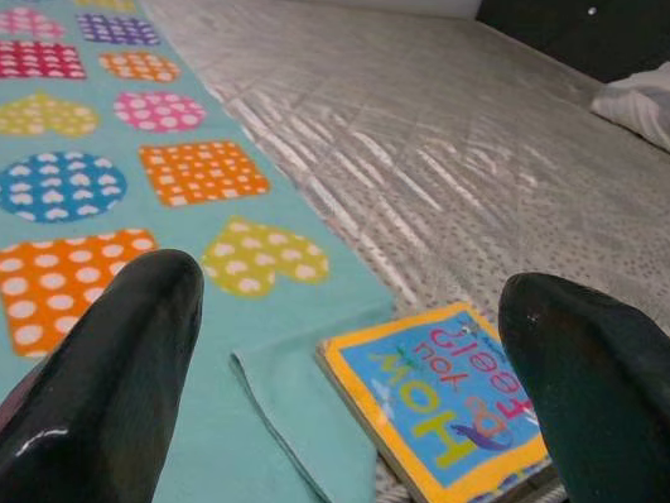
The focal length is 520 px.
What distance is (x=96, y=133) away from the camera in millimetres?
632

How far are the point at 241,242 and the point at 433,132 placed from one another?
49.8cm

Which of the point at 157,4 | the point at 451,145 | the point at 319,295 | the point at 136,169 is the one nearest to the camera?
the point at 319,295

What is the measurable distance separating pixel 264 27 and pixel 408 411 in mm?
1034

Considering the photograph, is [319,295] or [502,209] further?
[502,209]

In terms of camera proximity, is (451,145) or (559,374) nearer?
(559,374)

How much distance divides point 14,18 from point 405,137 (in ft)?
2.248

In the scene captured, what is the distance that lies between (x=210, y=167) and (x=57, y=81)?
0.939 ft

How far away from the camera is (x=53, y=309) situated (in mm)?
404

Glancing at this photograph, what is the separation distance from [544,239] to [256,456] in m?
0.500

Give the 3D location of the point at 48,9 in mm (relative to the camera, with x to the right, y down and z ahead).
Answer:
(-519, -438, 913)

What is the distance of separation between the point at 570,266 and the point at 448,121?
1.346ft

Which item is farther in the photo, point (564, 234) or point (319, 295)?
point (564, 234)

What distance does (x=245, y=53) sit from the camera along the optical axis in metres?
0.998

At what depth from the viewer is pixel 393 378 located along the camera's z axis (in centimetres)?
41.8

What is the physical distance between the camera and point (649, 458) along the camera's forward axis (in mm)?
64

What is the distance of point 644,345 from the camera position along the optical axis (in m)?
0.070

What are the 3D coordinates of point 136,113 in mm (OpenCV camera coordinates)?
(-273, -190, 698)

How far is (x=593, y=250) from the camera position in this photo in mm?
690

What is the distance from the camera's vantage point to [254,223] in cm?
55.7

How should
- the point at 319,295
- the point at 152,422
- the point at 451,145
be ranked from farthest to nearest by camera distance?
1. the point at 451,145
2. the point at 319,295
3. the point at 152,422

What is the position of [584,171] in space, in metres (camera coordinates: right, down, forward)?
(0.441, -0.142, 0.918)

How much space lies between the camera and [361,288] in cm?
50.9
